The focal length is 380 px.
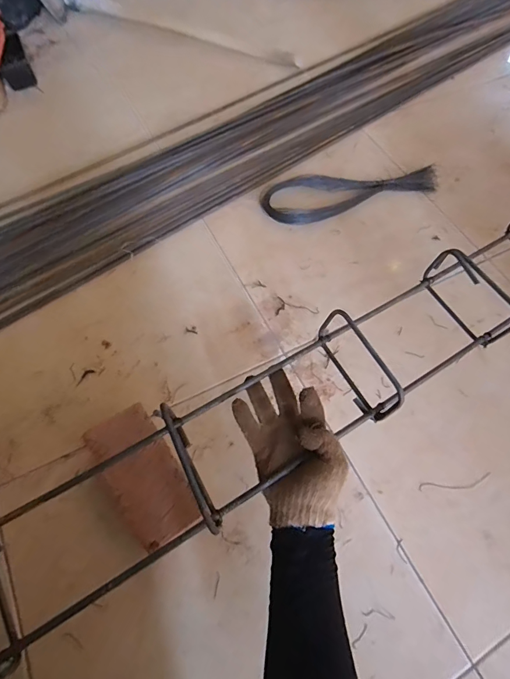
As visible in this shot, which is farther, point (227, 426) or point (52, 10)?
point (52, 10)

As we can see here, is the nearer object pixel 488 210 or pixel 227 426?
pixel 227 426

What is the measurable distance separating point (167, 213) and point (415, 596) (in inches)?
32.00

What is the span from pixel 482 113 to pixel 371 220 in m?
0.525

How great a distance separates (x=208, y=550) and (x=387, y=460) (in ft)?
0.997

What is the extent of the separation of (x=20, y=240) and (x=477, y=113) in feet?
3.840

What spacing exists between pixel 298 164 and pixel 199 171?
0.767 feet

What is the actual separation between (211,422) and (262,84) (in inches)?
38.82

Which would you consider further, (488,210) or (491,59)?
(491,59)

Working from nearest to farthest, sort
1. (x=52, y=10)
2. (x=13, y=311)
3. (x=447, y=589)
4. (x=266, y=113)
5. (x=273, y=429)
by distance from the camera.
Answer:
(x=273, y=429), (x=447, y=589), (x=13, y=311), (x=266, y=113), (x=52, y=10)

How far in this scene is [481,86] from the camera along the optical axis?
1095mm

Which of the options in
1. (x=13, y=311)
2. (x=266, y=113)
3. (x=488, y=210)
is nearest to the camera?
(x=13, y=311)

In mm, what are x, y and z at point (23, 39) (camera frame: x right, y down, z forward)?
(-674, -876, 1118)

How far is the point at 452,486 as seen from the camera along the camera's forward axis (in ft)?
1.954

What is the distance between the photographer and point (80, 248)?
77.5cm

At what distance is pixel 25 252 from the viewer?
763 mm

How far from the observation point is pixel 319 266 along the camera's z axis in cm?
79.3

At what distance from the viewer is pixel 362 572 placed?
0.545m

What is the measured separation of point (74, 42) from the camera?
1.174 m

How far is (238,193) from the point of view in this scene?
0.869 metres

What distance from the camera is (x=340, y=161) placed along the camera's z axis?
0.926 m

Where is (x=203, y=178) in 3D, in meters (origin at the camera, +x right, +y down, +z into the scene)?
(-0.118, -0.371, 0.882)

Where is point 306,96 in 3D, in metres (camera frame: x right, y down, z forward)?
(0.137, -0.649, 1.024)
